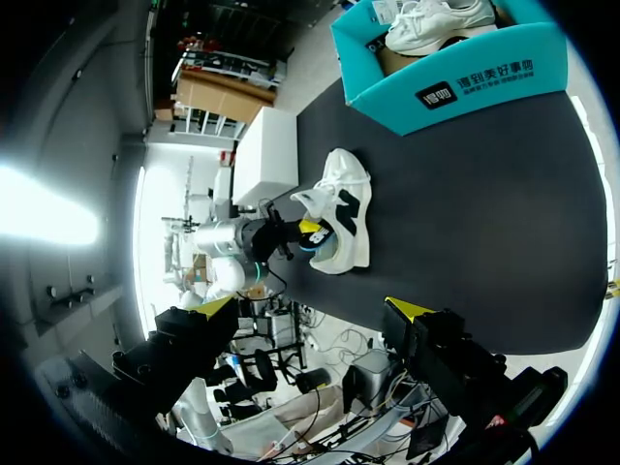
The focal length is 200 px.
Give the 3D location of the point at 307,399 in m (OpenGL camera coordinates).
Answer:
(-0.029, -1.225, -1.089)

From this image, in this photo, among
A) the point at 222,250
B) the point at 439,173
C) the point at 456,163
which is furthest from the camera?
the point at 222,250

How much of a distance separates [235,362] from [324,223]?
1.949 m

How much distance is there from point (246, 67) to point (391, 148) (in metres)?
3.456

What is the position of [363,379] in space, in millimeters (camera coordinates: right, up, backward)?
(298, -864, -914)

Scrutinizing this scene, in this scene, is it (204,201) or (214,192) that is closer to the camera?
(214,192)

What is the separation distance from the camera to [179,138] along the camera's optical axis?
3889 millimetres

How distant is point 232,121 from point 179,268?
3.644 meters

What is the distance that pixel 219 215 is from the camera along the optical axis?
6.783 feet

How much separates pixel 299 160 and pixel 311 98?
1.857 m

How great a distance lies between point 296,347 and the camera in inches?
78.96

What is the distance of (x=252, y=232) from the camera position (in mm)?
432

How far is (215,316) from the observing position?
0.279 feet

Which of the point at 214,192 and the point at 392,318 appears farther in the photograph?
the point at 214,192

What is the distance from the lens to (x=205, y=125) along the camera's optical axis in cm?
405.7

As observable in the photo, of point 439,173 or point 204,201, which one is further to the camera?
point 204,201

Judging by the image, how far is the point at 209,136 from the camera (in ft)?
13.818

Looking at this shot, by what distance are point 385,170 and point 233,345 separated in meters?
2.642

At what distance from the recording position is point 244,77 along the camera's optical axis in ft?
8.283

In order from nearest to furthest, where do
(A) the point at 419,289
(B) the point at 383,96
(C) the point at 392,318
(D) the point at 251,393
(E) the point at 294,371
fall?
1. (C) the point at 392,318
2. (B) the point at 383,96
3. (A) the point at 419,289
4. (D) the point at 251,393
5. (E) the point at 294,371

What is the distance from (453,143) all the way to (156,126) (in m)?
5.768

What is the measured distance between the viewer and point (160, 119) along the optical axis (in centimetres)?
337.2

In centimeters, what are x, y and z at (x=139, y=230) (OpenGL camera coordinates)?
(-387.0, -3.6, -339.8)
